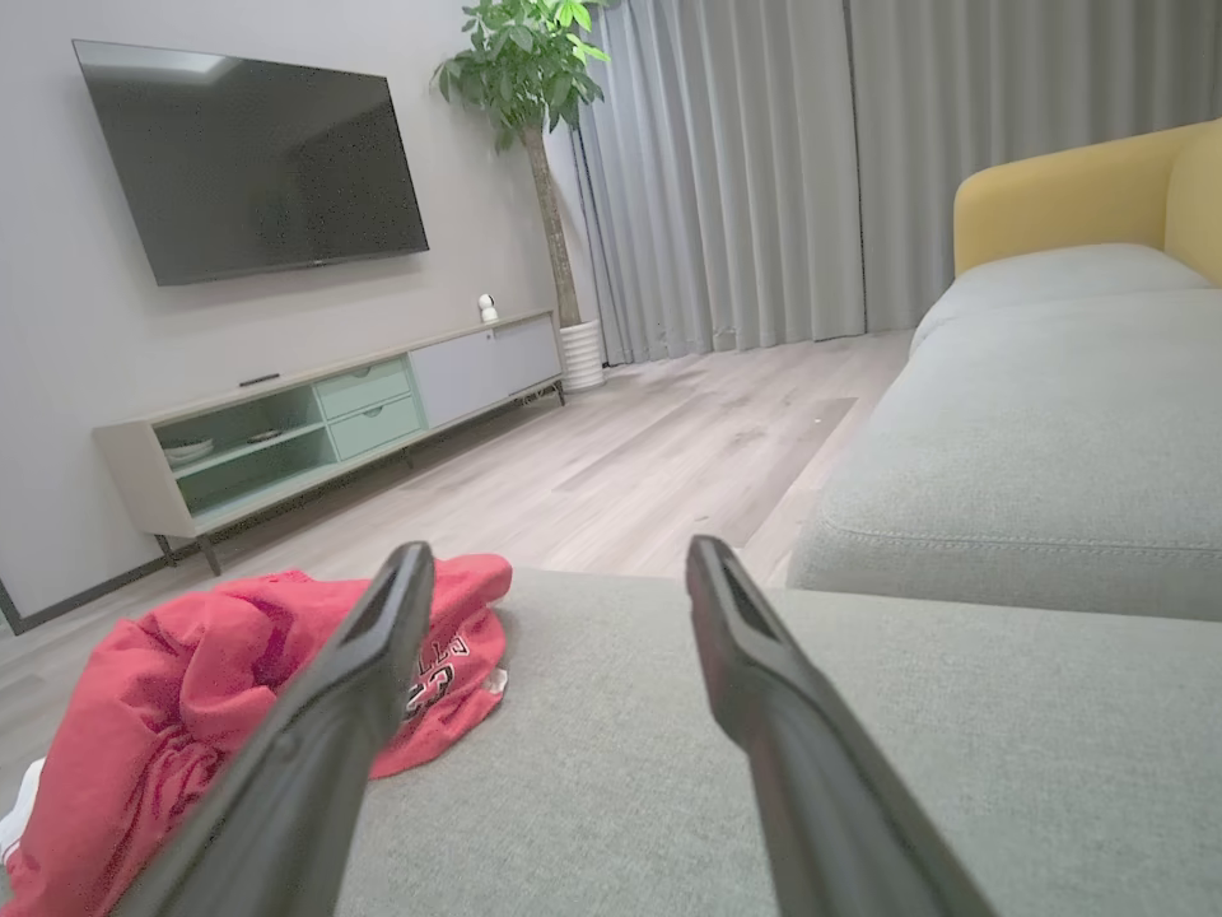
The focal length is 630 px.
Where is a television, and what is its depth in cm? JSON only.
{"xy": [253, 144], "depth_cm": 222.8}
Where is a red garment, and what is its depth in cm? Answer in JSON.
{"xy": [186, 673], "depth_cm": 32.2}
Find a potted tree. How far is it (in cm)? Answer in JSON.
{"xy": [514, 78], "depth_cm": 304.8}
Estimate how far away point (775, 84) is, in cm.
321.9
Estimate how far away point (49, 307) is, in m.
1.836
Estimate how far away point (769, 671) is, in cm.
7.9
